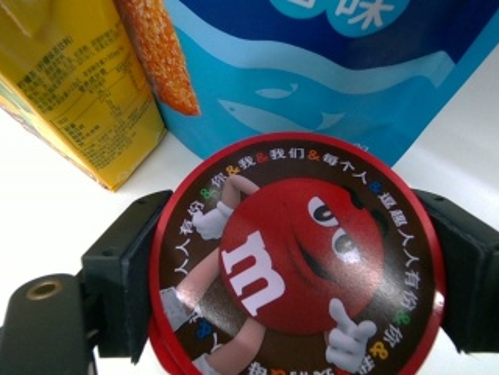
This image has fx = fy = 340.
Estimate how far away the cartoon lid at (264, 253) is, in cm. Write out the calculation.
Physical size ≈ 6.5 cm
Opposite edges: (152, 253), (440, 253)
Size in pixels = 440 − 152 = 288 px
Depth = focal length × physical size / size in pixels = 340 × 6.5 / 288 = 7.7 cm
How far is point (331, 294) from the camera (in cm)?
7.2
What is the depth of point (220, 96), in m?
0.115
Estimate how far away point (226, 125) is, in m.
0.128
